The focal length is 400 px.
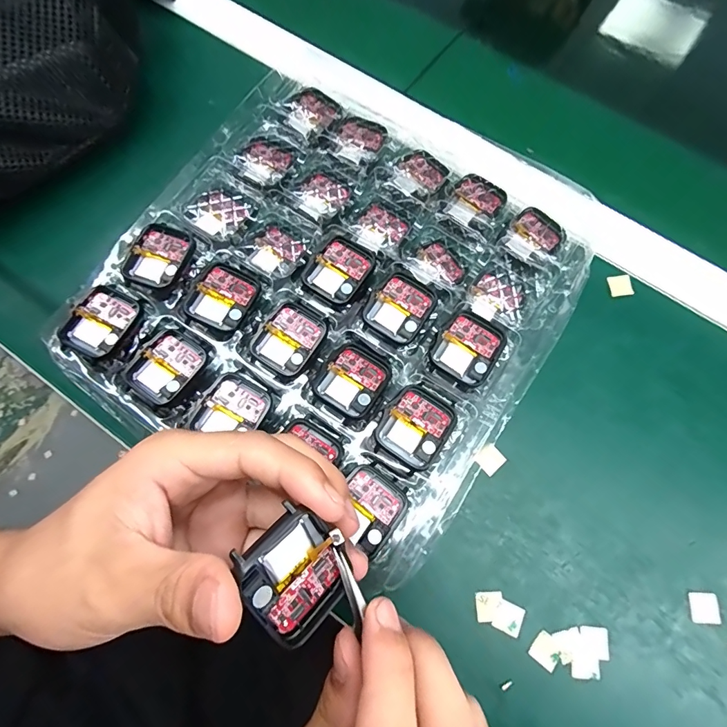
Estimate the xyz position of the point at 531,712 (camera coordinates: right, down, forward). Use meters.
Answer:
(0.091, 0.190, 0.219)

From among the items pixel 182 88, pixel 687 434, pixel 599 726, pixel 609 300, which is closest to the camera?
pixel 599 726

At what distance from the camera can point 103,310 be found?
0.822 ft

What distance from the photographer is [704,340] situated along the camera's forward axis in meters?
0.274

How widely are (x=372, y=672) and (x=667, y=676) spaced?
0.200m

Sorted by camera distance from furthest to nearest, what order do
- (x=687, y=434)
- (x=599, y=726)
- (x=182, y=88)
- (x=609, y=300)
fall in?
1. (x=182, y=88)
2. (x=609, y=300)
3. (x=687, y=434)
4. (x=599, y=726)

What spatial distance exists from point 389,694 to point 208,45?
0.460 meters

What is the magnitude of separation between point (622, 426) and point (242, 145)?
328mm

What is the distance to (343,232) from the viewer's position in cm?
27.7

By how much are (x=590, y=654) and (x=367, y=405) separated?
187mm

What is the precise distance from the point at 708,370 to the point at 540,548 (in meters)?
0.167

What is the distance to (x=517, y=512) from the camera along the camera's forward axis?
0.247m

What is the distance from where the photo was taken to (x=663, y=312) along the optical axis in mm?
280

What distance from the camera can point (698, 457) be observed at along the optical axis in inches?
9.94

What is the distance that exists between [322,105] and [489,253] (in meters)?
0.173

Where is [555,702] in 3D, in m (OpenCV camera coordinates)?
(0.105, 0.186, 0.220)

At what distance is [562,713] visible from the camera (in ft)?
0.717

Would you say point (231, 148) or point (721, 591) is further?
point (231, 148)

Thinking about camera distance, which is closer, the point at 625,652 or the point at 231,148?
the point at 625,652

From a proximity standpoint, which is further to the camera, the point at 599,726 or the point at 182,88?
the point at 182,88

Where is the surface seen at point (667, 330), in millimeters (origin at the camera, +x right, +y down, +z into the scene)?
(209, -23, 277)

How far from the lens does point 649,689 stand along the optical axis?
0.221 metres

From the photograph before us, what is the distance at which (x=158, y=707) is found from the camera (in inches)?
11.77
